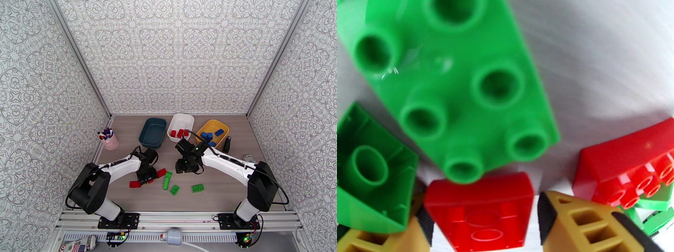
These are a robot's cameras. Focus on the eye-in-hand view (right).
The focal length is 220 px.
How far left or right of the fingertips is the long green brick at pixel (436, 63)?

0.010 meters left.

